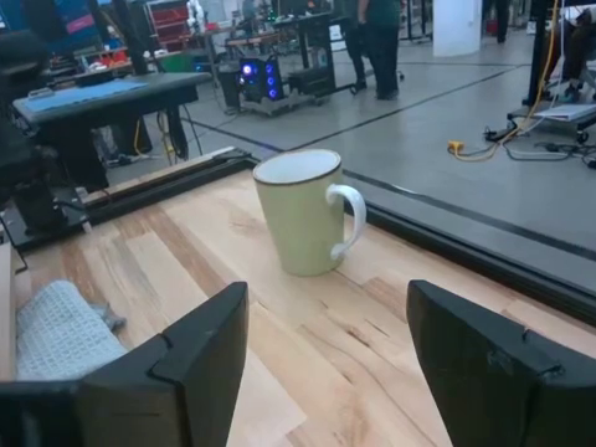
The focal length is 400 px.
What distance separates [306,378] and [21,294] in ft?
1.321

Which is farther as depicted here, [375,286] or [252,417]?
[375,286]

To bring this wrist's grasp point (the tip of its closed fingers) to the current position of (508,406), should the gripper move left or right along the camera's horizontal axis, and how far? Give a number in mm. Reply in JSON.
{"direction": "right", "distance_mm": 26}

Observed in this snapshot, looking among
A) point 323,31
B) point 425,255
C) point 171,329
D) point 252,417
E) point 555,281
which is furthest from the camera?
point 323,31

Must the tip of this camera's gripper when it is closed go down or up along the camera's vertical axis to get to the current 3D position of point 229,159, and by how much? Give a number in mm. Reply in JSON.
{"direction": "up", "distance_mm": 148}

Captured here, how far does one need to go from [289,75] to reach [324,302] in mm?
4405

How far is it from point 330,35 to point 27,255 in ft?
16.772

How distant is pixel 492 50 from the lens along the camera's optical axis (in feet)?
16.974

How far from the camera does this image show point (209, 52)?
4.997 m

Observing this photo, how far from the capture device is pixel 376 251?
18.66 inches

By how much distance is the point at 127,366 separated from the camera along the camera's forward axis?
0.062 m

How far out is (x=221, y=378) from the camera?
0.258ft

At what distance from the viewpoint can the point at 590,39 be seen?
255.3cm

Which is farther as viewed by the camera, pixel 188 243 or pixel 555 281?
pixel 188 243

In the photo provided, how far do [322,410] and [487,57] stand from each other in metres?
5.631

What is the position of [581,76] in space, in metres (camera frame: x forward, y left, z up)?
(2.802, -1.953, 1.013)

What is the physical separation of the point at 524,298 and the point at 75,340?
416 mm

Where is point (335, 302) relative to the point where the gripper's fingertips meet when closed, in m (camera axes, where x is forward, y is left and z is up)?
(0.295, -0.029, -0.060)

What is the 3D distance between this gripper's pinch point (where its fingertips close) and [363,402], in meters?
0.226

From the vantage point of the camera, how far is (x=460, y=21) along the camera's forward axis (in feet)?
16.069

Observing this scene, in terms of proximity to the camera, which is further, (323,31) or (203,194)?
(323,31)

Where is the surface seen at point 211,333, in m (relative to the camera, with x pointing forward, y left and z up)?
(0.074, 0.016, -0.020)

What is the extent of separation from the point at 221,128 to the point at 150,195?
3.814 meters

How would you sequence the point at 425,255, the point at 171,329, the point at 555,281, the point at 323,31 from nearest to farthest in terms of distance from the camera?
the point at 171,329 < the point at 555,281 < the point at 425,255 < the point at 323,31

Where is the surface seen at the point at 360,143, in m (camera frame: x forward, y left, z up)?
(3.333, -0.512, 0.657)

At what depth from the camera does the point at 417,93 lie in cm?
432.4

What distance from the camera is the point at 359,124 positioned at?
12.312ft
